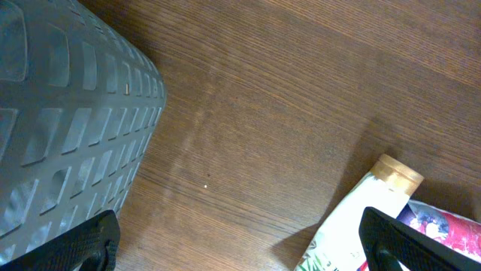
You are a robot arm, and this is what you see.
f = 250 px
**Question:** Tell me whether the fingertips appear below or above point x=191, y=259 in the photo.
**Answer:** Above

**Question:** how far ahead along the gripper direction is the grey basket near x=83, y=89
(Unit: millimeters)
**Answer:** 49 mm

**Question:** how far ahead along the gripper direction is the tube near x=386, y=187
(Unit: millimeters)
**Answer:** 145 mm

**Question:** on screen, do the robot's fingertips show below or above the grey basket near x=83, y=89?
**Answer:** Below

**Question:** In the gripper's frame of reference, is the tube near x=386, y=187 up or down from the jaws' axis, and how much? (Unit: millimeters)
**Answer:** Down: 96 mm

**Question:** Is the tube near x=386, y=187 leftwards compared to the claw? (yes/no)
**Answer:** No

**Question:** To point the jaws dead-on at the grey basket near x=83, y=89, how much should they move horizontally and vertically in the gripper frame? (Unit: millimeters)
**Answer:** Left: 79 mm, up: 39 mm

